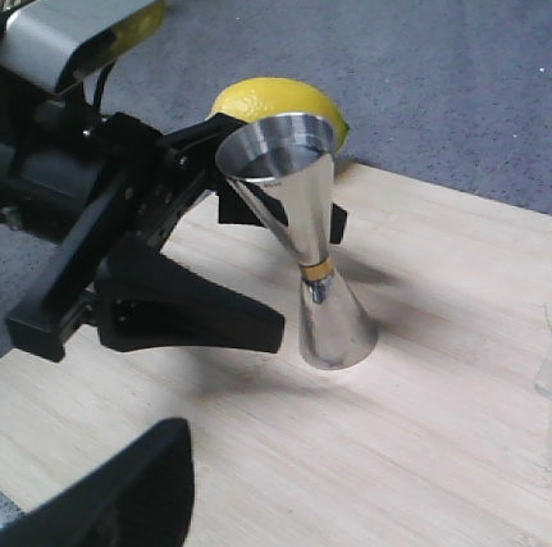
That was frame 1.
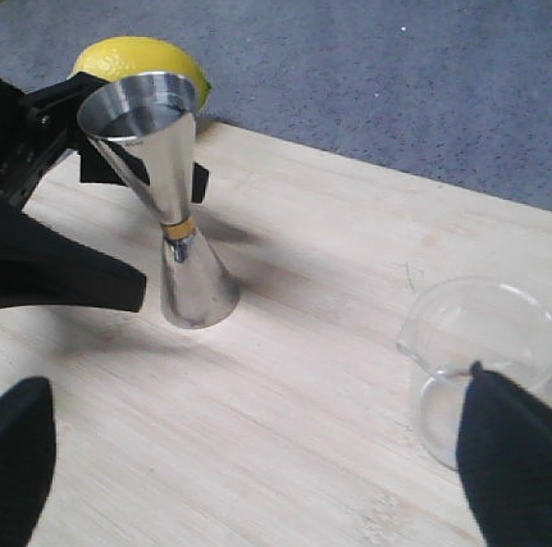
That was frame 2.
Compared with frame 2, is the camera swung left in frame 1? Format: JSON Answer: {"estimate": "yes"}
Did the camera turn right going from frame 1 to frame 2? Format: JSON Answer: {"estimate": "yes"}
